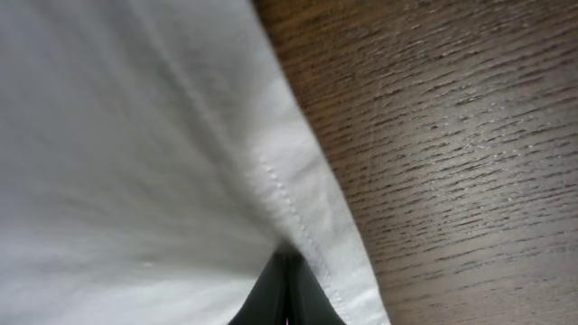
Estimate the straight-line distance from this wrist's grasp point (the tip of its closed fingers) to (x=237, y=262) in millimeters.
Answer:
16

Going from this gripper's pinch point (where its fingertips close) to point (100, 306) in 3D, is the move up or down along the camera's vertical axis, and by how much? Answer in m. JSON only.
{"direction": "down", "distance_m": 0.020}

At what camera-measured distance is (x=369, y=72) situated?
6.7 centimetres

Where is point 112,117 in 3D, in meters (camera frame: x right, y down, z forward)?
(-0.043, -0.011, 0.072)

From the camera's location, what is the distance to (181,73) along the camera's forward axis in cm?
6.6

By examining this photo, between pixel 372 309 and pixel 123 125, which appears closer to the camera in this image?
pixel 123 125

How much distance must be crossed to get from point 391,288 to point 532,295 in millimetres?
54

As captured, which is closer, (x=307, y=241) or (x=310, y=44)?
(x=310, y=44)

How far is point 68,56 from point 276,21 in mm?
47

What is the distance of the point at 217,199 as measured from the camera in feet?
0.28

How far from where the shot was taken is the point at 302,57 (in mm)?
65

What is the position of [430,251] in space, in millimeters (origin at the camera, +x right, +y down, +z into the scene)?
(48, 30, 97)

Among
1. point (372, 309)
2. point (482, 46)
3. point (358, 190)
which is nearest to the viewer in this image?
point (482, 46)

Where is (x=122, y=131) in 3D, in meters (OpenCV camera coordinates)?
(-0.041, -0.008, 0.074)

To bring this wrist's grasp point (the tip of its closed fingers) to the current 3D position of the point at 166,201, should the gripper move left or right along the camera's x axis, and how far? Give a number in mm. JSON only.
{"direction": "left", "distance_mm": 35}

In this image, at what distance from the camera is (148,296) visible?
0.349ft

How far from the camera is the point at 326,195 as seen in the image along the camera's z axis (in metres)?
0.08

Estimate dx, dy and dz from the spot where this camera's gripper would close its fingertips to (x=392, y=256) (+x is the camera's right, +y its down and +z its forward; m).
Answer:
(0.036, -0.003, 0.003)

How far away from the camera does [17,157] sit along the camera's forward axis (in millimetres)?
77

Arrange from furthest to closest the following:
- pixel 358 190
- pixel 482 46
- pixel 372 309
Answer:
pixel 372 309 → pixel 358 190 → pixel 482 46

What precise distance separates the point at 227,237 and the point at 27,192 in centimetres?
5.8

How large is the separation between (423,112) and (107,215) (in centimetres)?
9.3

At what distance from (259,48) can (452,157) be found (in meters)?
0.06

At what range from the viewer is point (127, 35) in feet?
0.20

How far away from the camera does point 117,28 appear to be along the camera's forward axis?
0.06m

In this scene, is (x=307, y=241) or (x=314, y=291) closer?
(x=314, y=291)

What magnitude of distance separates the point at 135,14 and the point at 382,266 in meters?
0.10
